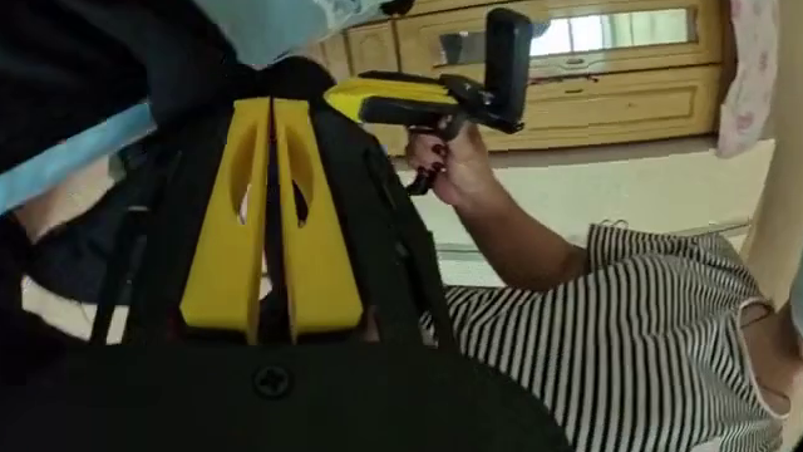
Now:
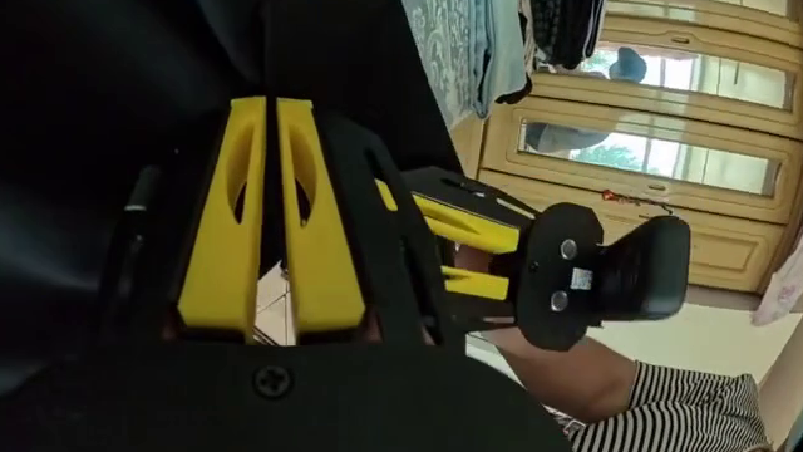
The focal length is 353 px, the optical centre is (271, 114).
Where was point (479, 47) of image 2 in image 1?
out of view
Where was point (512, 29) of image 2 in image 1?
out of view
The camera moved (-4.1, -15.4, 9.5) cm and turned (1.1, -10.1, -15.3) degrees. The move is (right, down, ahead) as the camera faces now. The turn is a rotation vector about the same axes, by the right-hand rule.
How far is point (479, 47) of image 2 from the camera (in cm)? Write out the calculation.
In image 1: out of view, so can't triangulate
Estimated depth ~ 65.6 cm
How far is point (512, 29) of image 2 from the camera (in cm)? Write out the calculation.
In image 1: out of view, so can't triangulate
Estimated depth ~ 81.0 cm
